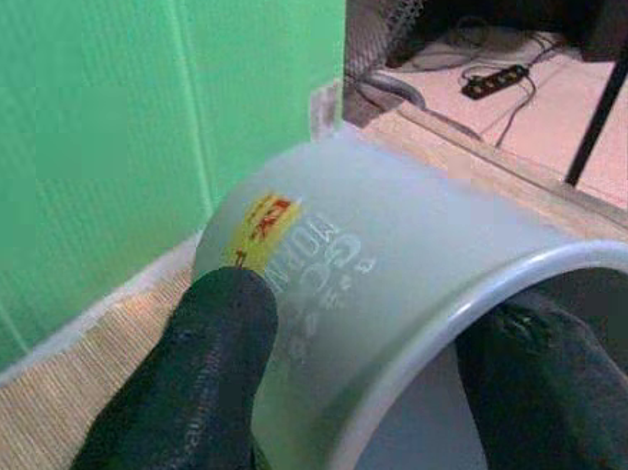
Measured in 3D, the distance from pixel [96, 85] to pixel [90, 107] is 0.3 in.
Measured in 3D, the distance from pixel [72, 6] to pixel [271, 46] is 3.1 in.
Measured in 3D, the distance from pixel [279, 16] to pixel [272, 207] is 3.9 in.
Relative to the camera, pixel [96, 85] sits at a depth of 6.3 in.
